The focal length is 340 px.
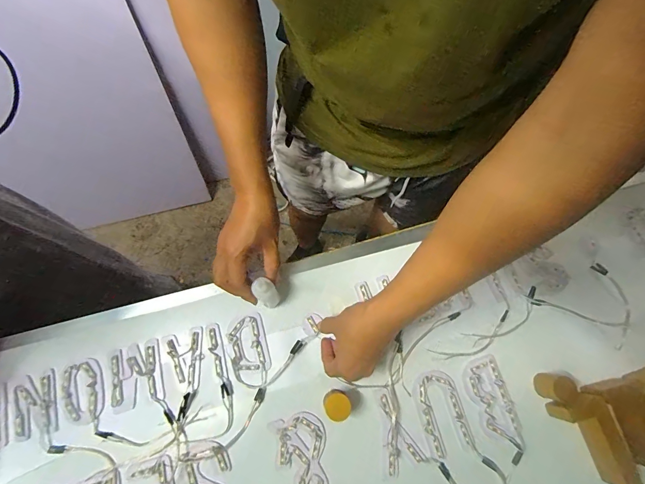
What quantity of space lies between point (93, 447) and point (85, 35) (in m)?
1.218

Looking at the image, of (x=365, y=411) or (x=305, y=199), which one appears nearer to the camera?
(x=365, y=411)

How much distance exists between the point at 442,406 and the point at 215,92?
19.58 inches

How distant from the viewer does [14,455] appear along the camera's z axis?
0.426 meters

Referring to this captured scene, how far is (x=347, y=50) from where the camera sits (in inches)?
11.81

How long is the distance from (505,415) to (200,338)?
443 millimetres

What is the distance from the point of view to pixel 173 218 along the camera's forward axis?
1.311 m

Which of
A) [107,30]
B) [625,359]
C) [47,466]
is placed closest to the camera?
[47,466]

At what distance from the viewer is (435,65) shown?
10.23 inches

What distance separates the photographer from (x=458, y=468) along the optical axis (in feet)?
1.477

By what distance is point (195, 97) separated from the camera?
117.2 centimetres

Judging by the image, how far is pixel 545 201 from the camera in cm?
25.0

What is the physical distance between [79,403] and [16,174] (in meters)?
0.787

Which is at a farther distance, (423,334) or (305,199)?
(305,199)

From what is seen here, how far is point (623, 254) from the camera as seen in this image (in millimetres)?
552

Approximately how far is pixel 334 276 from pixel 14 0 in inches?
45.03

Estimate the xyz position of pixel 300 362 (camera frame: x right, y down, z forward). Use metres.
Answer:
(-0.032, 0.171, 0.477)

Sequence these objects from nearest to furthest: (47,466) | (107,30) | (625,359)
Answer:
(47,466) < (625,359) < (107,30)

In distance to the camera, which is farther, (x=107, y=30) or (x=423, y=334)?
(x=107, y=30)

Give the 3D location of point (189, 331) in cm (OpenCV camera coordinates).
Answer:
(-19.3, 13.0, 48.5)

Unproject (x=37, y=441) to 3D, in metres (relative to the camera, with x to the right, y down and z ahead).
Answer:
(-0.372, 0.260, 0.432)

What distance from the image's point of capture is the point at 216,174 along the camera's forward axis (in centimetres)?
134.1

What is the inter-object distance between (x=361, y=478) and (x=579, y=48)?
19.59 inches
